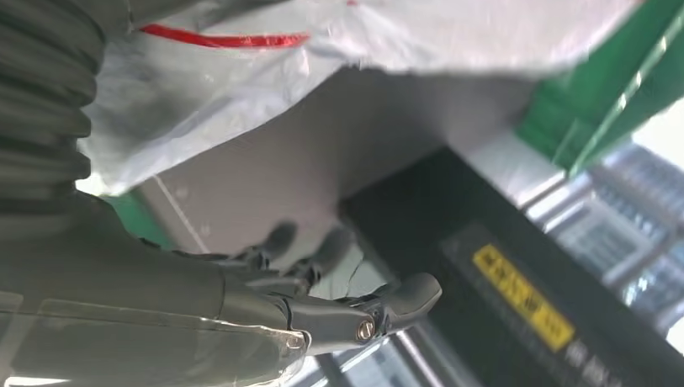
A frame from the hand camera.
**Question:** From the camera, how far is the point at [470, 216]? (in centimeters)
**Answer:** 33.8 cm from the camera.

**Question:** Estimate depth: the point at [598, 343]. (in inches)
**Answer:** 10.4 in.

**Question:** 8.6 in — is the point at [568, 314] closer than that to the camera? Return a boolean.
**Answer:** False

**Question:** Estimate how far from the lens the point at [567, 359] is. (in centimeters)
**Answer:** About 25.9 cm.

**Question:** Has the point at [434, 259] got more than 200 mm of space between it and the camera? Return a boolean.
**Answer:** True

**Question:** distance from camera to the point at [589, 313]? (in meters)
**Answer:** The point at [589, 313] sits about 0.278 m away.

